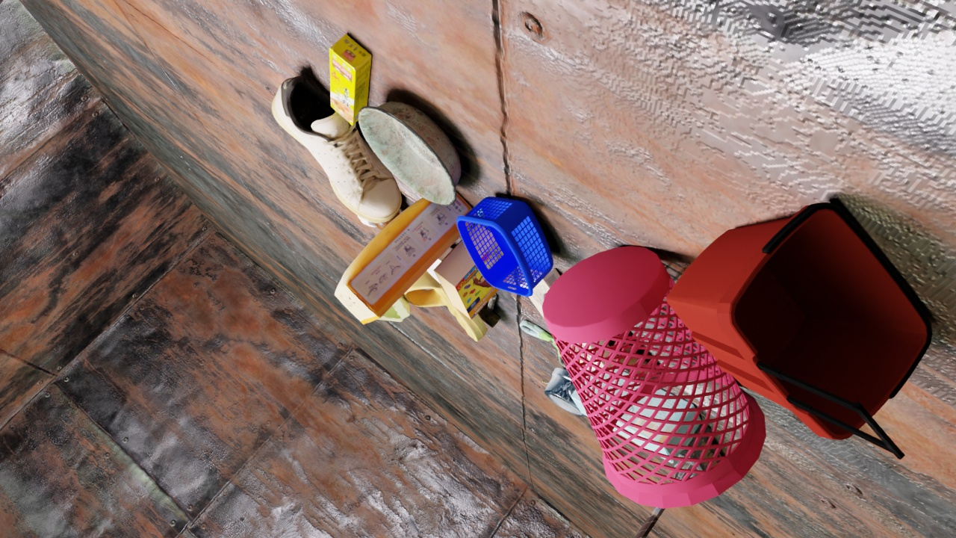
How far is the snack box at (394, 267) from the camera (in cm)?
95.0
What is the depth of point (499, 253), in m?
0.797
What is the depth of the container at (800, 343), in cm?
47.5
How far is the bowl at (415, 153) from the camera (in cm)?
84.0
